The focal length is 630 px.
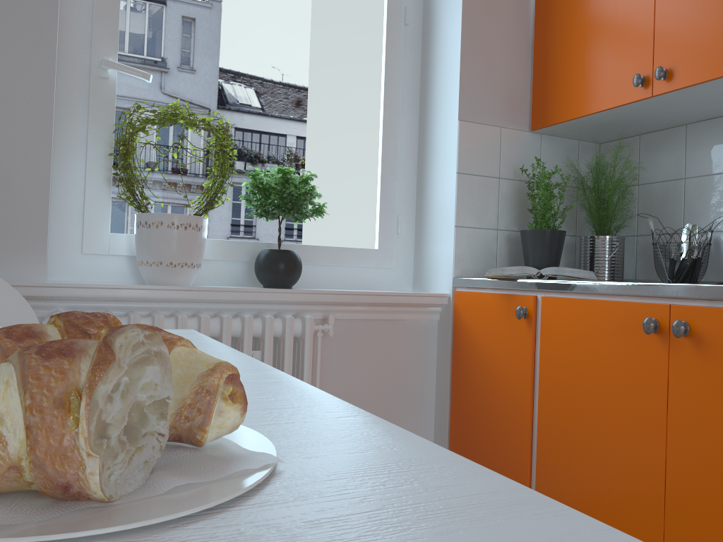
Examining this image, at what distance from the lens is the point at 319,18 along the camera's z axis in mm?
2246

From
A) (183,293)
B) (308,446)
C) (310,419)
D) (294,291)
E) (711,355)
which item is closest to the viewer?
(308,446)

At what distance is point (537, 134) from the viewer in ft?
7.65

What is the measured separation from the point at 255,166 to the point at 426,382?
968mm

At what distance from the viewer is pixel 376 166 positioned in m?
2.34

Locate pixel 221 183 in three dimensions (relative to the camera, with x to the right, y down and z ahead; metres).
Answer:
(-0.38, -0.25, 1.96)

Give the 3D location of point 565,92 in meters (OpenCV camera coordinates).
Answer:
(0.77, -0.59, 2.15)

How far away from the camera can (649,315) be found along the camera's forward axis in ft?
4.76

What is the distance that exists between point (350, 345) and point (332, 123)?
801 mm

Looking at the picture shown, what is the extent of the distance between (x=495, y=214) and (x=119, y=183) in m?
1.28

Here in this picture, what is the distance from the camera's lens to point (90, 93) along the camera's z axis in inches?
75.6

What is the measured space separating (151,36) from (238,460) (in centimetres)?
202

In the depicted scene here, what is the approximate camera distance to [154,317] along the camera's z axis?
1.72 m

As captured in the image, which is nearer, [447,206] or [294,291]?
[294,291]

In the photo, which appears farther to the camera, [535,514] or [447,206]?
[447,206]

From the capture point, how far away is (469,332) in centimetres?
207

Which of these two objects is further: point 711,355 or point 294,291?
point 294,291

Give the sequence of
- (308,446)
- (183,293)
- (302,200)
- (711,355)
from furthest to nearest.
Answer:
(302,200) > (183,293) > (711,355) > (308,446)

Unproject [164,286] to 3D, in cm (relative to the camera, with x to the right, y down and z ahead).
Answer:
(-51, 7, 179)

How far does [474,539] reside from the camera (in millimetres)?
192

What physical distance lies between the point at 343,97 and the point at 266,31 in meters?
0.35

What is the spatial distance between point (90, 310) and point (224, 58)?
94 centimetres

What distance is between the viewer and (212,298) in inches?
73.0
